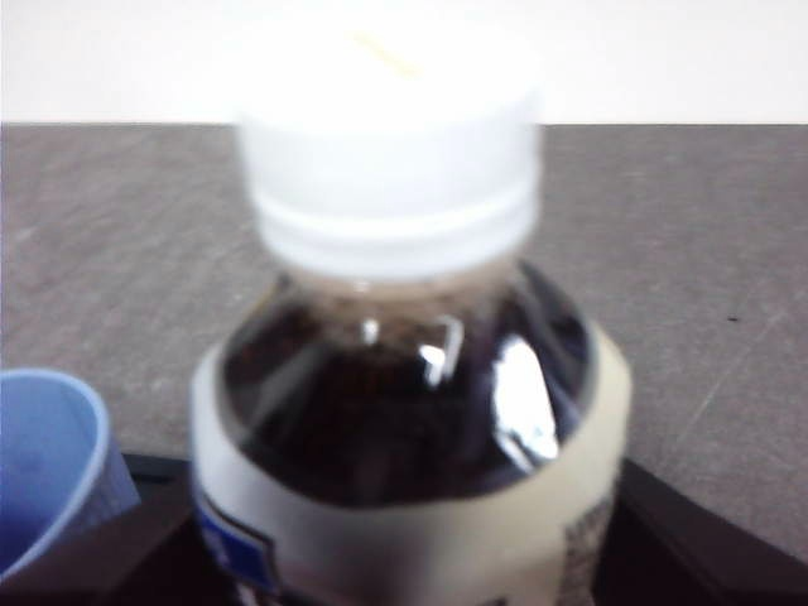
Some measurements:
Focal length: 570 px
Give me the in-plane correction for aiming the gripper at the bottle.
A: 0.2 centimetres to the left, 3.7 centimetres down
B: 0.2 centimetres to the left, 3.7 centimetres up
B
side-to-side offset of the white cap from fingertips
0.5 centimetres to the left
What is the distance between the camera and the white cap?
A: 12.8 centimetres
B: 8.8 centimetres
B
